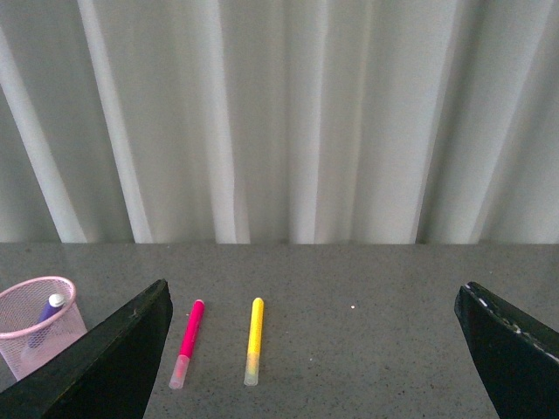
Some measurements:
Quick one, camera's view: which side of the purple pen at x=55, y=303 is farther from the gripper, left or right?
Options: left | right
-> left
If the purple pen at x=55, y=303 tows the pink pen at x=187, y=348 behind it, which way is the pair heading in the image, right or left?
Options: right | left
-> left
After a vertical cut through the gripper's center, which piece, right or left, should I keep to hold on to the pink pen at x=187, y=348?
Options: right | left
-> left
